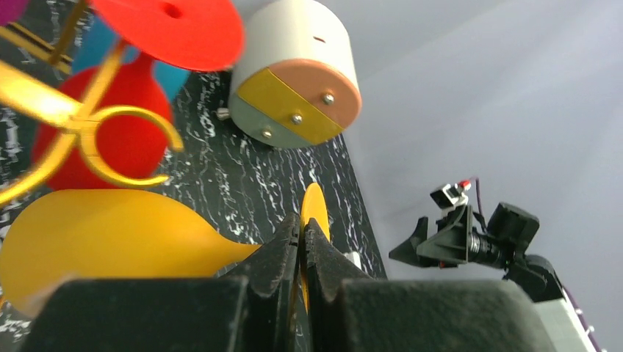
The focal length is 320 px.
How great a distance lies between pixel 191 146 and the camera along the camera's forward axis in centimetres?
55.6

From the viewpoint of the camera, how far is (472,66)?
33.96 inches

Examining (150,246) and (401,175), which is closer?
(150,246)

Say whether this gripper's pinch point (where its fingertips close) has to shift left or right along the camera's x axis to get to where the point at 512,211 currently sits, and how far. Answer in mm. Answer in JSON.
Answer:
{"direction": "right", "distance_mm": 361}

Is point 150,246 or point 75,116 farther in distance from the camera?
point 150,246

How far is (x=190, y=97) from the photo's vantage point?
0.589 meters

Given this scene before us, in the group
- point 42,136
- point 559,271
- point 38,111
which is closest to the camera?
point 38,111

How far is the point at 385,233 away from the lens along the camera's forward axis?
3.302ft

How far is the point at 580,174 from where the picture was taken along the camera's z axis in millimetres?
734

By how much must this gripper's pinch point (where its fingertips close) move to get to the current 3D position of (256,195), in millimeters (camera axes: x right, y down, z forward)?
(-98, 15, 492)

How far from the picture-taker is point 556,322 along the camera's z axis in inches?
20.33

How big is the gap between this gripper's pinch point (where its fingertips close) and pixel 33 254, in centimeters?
13.9

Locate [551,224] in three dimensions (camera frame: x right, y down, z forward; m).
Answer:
(0.600, 0.112, 0.766)

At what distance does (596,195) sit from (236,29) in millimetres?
901

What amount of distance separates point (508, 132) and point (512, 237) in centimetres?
38.1

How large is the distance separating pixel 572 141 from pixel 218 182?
0.811 m

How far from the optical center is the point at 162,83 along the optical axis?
0.261 metres

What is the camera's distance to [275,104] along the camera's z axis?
1.858ft

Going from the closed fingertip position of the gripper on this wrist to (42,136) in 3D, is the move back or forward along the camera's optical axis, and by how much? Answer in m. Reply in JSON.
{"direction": "forward", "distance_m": 0.050}

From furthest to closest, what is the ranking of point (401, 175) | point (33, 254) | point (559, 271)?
point (401, 175)
point (559, 271)
point (33, 254)

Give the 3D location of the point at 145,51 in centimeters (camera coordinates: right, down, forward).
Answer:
(-6.4, -5.1, 12.7)

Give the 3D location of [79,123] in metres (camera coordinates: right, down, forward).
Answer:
(-0.075, -0.019, 0.105)

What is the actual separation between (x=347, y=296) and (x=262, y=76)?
20.40 inches

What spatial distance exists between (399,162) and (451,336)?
0.995 meters

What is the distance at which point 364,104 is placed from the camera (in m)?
1.050

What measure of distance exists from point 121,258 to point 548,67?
0.967 metres

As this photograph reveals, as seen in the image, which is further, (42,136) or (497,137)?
(497,137)
